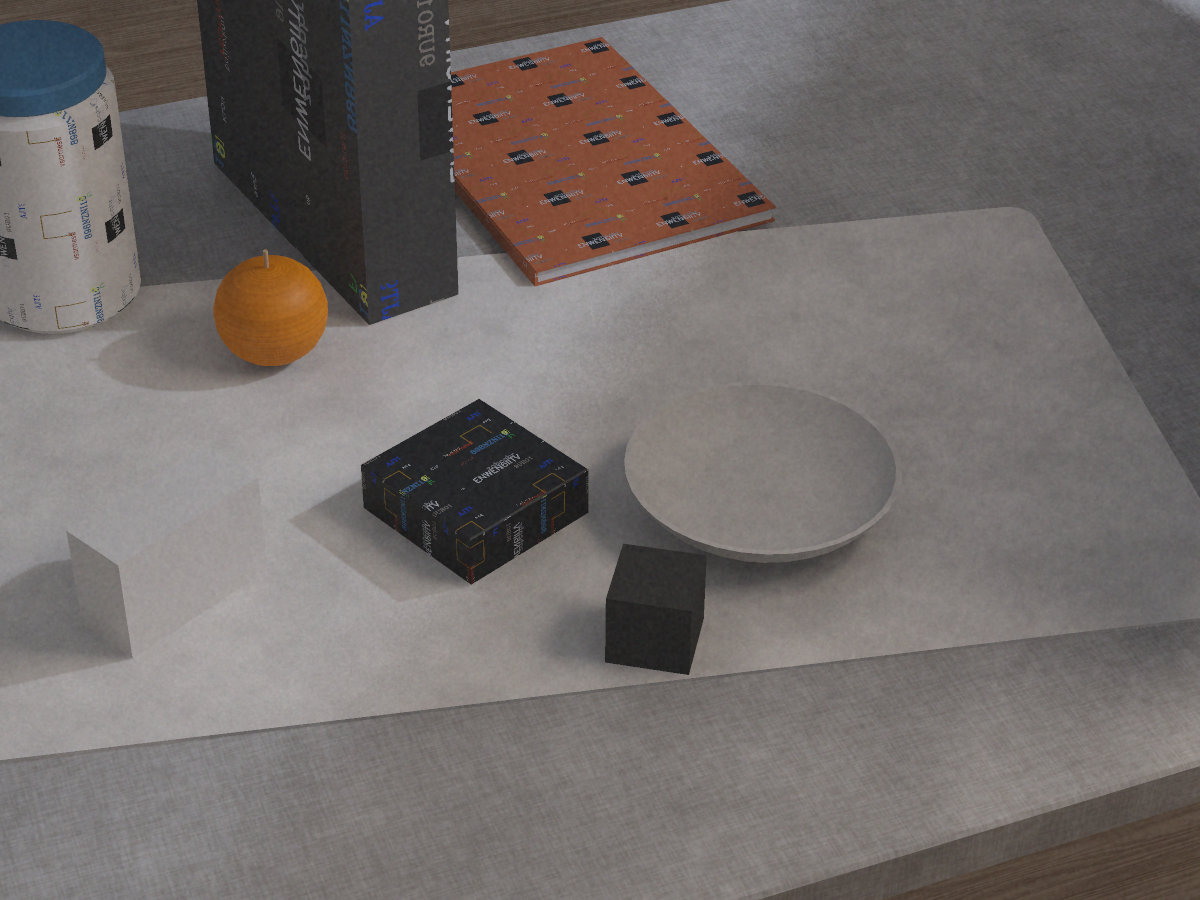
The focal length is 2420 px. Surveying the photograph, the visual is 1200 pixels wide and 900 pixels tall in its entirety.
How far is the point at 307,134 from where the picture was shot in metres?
1.297

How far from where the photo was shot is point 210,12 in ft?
4.469

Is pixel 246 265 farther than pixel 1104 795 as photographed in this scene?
Yes

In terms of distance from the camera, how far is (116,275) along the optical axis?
129.8 centimetres

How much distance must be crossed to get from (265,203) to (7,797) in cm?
45.9

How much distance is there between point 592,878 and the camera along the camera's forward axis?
3.298 feet

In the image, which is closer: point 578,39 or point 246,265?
point 246,265

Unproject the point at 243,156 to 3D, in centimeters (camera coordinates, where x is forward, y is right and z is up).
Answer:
(139.4, -20.5, 16.9)

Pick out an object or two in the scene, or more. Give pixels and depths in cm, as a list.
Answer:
- box (475, 490): 115.7 cm

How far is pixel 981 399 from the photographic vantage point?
126.5 cm

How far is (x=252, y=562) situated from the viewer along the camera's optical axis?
114.3 cm

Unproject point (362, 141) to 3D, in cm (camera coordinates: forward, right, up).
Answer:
(124.3, -12.2, 15.8)

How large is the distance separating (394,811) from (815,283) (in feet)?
1.478

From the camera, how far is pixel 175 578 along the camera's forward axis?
3.623 ft

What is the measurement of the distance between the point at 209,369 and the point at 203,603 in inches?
7.55

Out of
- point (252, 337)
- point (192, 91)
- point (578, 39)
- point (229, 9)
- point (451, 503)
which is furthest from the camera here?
point (192, 91)

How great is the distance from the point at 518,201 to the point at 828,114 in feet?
0.735

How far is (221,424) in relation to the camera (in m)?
1.243
